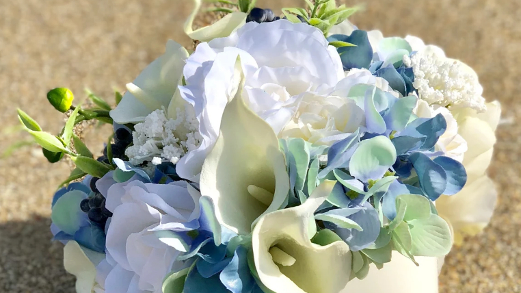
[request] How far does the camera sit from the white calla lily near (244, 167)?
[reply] 20 inches
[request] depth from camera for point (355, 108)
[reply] 21 inches
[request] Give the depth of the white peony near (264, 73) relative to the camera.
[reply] 21 inches
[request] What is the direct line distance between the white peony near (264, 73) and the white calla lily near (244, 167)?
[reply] 2 inches
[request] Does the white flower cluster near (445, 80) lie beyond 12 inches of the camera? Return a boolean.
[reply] True
